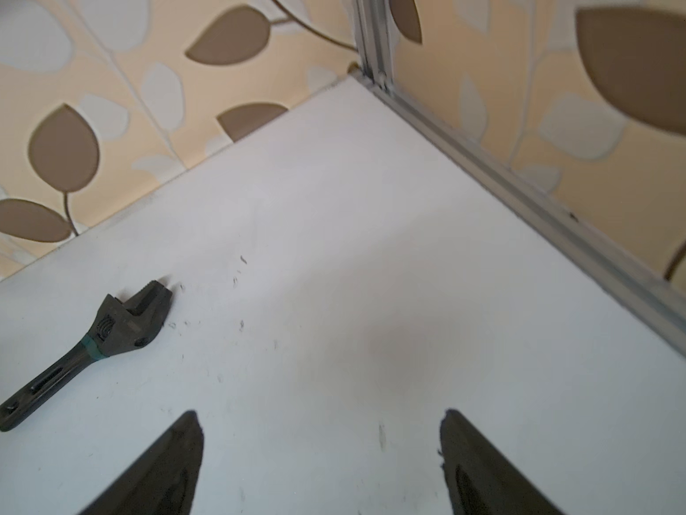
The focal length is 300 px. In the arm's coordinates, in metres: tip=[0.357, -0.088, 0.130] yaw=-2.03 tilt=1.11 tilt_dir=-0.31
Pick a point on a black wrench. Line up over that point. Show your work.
Black wrench: pixel (93, 349)
Spot straight below the gripper: (372, 455)
Error right in the picture: about -0.259 m
Error up in the picture: about 0.087 m
Picture right, in the arm's axes = (cos(yaw), sin(yaw)) = (cos(-2.03), sin(-2.03)) = (-0.443, -0.896)
Picture up, in the arm's axes = (-sin(yaw), cos(yaw)) = (0.896, -0.443)
Move = error right * picture right + error up * picture up = -0.259 * (-0.443, -0.896) + 0.087 * (0.896, -0.443) = (0.193, 0.194) m
Target = tip + move = (0.357, -0.088) + (0.193, 0.194) = (0.550, 0.106) m
Length of the move = sqrt(0.193^2 + 0.194^2) = 0.274 m
Lined up before the move (within 0.02 m)? 0.274 >= 0.02, so no
